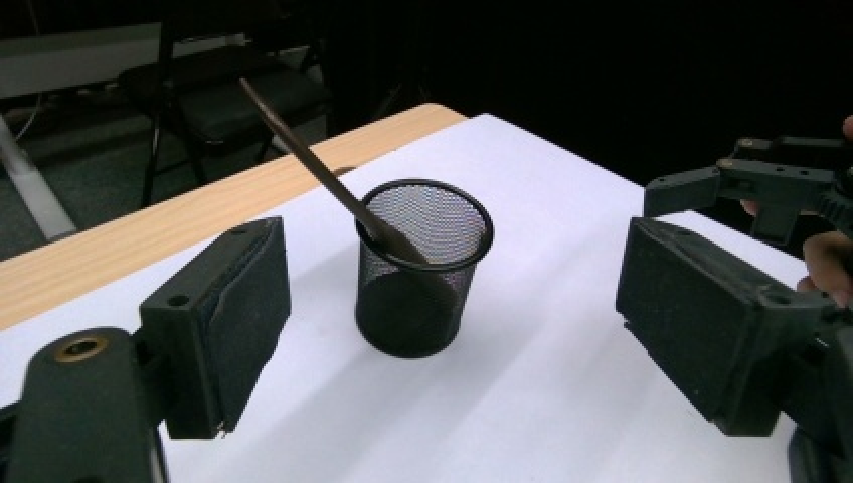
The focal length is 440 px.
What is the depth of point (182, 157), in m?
1.419
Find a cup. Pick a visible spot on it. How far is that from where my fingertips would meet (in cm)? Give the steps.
Where the fingertips would meet: pixel (465, 249), depth ≈ 11.2 cm
Cup: pixel (413, 292), depth ≈ 27.3 cm
Forward = object depth − fingertip depth = 27.3 − 11.2 = 16.1 cm
Right of the fingertips ≈ -1.8 cm
Down from the fingertips ≈ 3.0 cm
Distance = √(forward² + right² + down²) = √(16.1² + (-1.8)² + 3.0²) = 16.5 cm
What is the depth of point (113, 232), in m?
0.397
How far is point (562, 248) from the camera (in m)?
0.434
